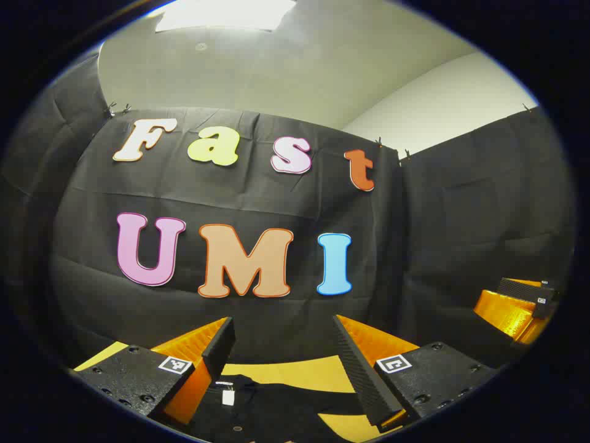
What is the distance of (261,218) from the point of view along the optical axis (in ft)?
2.29

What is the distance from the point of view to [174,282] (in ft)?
1.73

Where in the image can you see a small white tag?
(227,397)

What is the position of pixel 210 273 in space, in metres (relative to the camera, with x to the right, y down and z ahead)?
(-0.278, 0.196, 0.580)

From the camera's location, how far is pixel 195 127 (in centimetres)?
73.0

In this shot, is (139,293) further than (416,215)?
No

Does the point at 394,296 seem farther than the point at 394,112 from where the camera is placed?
No

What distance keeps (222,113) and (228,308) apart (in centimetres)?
99.0

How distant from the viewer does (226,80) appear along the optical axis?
1.39 metres

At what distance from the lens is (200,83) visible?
1.35m

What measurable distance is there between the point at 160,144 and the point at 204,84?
146.9 centimetres

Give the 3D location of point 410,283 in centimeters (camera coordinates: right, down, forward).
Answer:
(48.0, 28.8, 66.7)

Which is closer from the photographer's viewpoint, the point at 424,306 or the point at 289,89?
the point at 424,306

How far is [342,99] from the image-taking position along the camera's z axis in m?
1.73

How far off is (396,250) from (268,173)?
642 mm

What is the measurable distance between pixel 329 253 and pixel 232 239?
360 mm

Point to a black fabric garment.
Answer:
(259,409)

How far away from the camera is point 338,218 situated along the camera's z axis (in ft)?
2.60

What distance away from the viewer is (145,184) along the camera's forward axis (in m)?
0.59

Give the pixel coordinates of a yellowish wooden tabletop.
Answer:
(284,373)
